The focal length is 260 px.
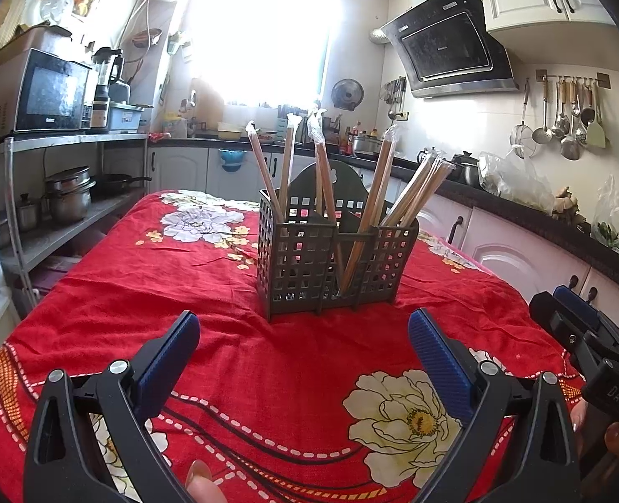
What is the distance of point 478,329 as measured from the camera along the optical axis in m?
0.28

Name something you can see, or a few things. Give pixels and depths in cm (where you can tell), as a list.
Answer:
- dark green lattice utensil holder [293, 266]: 25.3 cm
- red floral tablecloth [226, 354]: 20.3 cm
- metal shelf [71, 229]
- microwave [51, 91]

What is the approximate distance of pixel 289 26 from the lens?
1.71m

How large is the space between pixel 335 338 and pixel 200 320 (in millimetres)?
134

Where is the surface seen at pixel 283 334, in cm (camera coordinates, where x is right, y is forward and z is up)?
(-2.4, 24.0, -8.1)

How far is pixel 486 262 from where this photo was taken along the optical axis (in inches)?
22.09

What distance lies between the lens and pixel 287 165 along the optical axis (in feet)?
0.90

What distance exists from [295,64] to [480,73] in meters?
1.64

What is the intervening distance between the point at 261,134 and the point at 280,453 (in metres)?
2.01

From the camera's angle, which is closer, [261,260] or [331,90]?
[261,260]

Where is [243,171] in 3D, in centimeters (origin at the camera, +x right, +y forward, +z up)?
(-42.4, 156.8, 51.8)

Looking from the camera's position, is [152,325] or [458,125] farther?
[458,125]

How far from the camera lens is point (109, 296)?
216 millimetres

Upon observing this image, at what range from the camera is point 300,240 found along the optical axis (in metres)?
0.24

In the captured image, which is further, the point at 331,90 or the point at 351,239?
the point at 331,90

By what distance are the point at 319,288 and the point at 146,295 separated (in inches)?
7.49

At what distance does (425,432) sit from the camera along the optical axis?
0.15 meters

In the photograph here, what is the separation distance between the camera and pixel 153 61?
1250 mm
